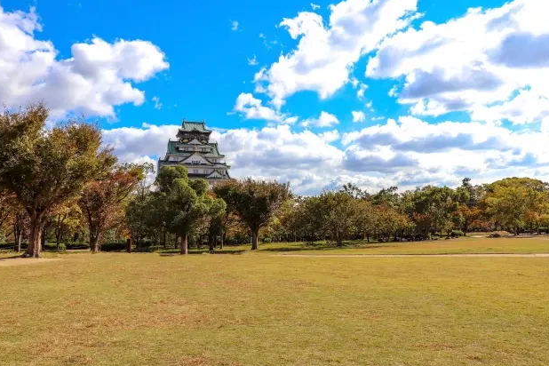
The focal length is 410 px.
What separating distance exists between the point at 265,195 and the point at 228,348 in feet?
127

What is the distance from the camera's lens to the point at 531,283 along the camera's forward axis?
48.2 ft

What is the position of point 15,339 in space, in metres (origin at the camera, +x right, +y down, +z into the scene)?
(-4.78, 2.90, 7.63)

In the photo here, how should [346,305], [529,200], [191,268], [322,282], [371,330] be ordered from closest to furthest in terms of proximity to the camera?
[371,330], [346,305], [322,282], [191,268], [529,200]

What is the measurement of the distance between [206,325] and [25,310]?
475 cm

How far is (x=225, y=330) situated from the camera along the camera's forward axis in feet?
27.9

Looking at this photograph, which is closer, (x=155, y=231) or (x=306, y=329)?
(x=306, y=329)

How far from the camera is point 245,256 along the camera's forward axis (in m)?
33.9

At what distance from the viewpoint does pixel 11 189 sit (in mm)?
26685

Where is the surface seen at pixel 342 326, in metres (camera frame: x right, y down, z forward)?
(1.45, 3.05, 8.81)

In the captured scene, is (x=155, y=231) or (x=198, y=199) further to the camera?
(x=155, y=231)

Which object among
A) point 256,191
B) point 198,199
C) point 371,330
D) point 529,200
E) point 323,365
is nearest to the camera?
point 323,365

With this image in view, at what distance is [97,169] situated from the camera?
29312mm

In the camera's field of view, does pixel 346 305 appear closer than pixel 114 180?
Yes

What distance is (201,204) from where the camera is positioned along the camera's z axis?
3575cm

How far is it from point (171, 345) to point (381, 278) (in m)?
11.1

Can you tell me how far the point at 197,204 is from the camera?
35.6m

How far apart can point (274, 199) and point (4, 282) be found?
109 feet

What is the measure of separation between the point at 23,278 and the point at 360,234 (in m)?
57.6

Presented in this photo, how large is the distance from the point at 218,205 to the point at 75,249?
27890 millimetres

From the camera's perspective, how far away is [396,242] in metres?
63.8

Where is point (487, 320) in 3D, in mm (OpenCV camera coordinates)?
(4802, 3099, 9347)

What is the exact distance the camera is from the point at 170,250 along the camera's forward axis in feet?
153
